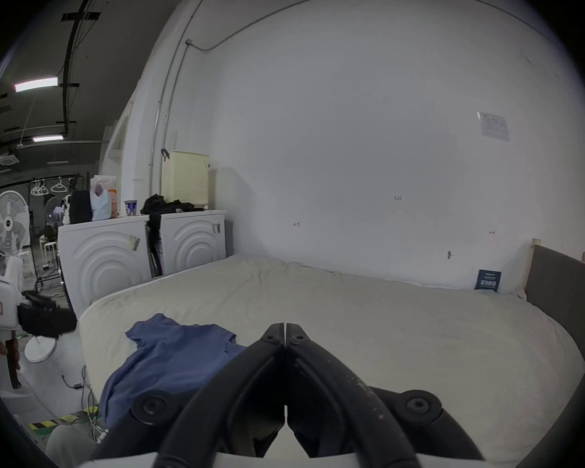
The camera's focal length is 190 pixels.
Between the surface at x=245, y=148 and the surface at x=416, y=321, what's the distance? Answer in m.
Just about 1.624 meters.
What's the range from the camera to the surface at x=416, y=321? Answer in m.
The camera is 0.543 meters from the surface at x=416, y=321.
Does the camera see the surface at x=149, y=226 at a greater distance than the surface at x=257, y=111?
no
